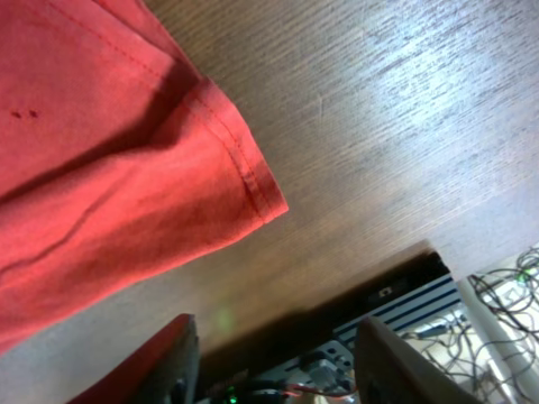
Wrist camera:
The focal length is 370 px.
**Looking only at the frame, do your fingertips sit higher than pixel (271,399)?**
Yes.

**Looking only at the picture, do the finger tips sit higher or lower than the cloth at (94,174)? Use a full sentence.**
In the picture, the finger tips appear lower than the cloth at (94,174).

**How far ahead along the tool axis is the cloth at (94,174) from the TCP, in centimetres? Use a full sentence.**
The gripper's remaining advance to be level with the cloth at (94,174) is 7.5 centimetres.

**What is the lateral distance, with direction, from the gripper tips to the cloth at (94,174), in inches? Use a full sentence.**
To line the gripper up with the cloth at (94,174), it needs to move 3.1 inches left.

